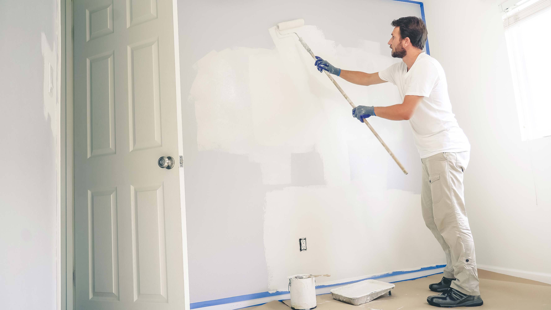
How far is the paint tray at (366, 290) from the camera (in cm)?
213.5
